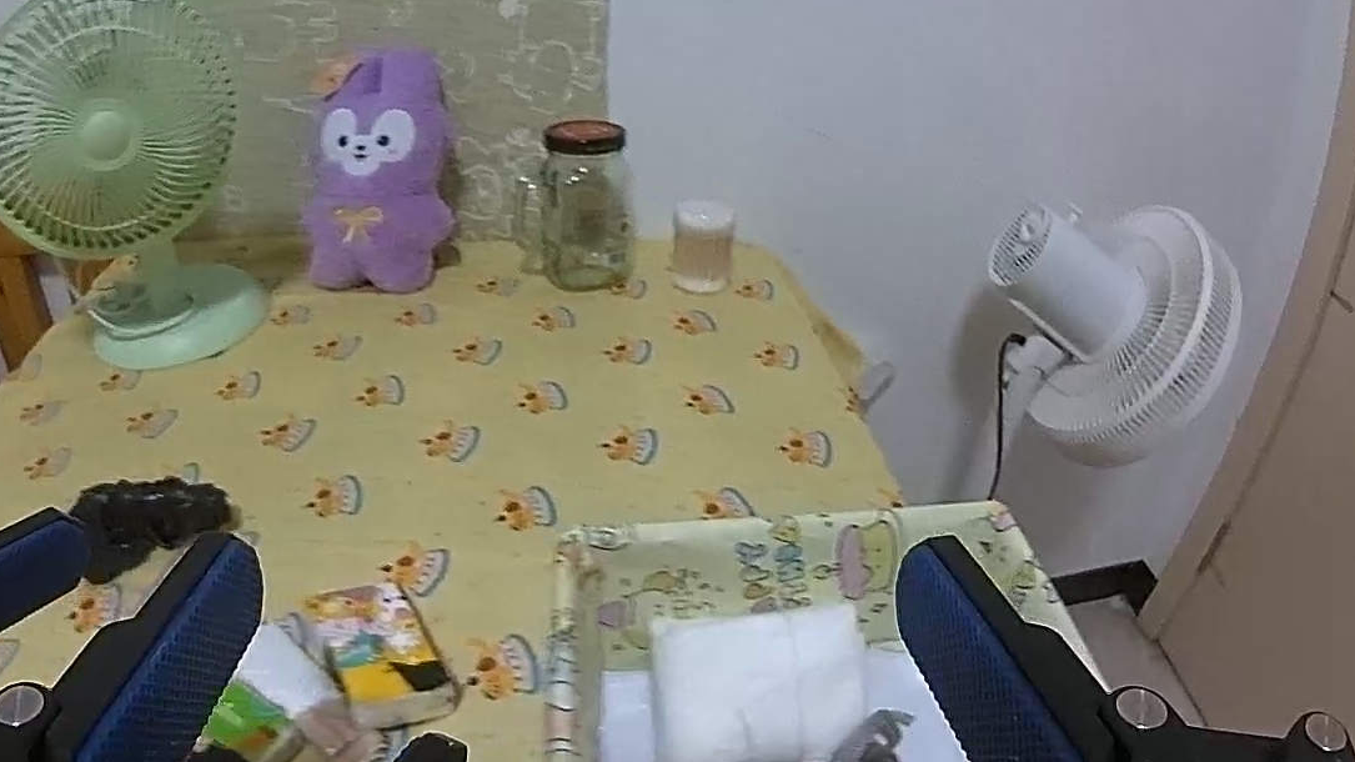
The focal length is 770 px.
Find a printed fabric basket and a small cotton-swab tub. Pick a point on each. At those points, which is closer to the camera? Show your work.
Printed fabric basket: at (784, 555), depth ≈ 29.8 cm
Small cotton-swab tub: at (703, 249), depth ≈ 68.0 cm
Compare the depths: 29.8 < 68.0
Closer to the camera: printed fabric basket
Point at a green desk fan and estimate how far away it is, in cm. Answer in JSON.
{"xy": [110, 143], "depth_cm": 45.1}
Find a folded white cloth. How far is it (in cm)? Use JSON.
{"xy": [759, 692], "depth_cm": 27.8}
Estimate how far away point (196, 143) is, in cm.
50.9
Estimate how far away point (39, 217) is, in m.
0.460
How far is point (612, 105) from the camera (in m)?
0.737
